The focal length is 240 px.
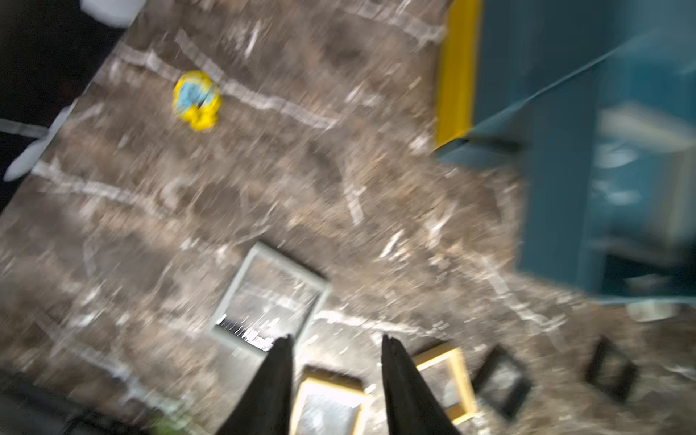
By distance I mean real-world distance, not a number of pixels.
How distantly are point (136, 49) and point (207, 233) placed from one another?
23.6cm

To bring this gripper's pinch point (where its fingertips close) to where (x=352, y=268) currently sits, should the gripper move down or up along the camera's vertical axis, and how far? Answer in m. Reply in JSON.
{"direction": "down", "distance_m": 0.023}

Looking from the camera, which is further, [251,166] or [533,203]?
[251,166]

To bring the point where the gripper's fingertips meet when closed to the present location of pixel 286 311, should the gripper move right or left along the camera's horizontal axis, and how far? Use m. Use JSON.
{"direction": "left", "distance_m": 0.072}

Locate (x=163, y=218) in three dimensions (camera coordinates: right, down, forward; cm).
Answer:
(-21.9, 0.9, 30.1)

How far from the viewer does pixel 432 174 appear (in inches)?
14.21

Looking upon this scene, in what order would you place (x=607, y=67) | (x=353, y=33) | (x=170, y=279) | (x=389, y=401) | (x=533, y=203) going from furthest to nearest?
(x=353, y=33) > (x=170, y=279) > (x=533, y=203) > (x=607, y=67) > (x=389, y=401)

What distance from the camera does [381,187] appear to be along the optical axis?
0.35 meters

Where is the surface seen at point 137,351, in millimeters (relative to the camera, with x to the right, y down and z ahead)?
(-241, 156, 288)

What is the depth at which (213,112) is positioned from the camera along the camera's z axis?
0.31 meters

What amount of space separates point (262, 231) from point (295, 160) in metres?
0.10

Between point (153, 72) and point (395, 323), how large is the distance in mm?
441

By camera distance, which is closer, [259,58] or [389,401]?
[389,401]

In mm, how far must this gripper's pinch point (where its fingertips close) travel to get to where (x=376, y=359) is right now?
277

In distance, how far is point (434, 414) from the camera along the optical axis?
0.06 meters

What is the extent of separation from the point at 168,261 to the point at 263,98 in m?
0.23

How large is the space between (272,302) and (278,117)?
0.749ft

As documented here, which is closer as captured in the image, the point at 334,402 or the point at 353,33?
the point at 334,402

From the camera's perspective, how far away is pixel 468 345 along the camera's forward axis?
35.4 centimetres

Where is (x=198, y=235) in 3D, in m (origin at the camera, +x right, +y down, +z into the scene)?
(-0.178, 0.029, 0.306)

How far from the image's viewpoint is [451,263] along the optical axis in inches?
14.06

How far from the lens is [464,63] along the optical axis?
300mm

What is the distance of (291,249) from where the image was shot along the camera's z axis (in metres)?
0.32

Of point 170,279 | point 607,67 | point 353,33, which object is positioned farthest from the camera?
point 353,33

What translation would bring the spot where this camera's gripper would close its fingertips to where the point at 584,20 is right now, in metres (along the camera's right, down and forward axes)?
(0.164, -0.171, 0.069)

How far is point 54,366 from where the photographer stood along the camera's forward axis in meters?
0.27

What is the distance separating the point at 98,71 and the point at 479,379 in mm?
634
